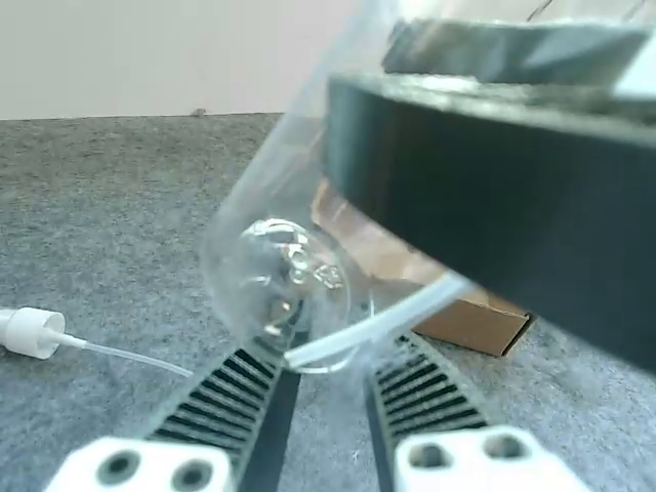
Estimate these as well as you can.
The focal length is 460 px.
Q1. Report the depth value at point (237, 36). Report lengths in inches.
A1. 17.5

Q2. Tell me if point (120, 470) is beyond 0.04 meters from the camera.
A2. yes

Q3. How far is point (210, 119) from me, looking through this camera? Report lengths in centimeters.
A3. 49.3

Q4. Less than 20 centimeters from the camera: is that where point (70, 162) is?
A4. no

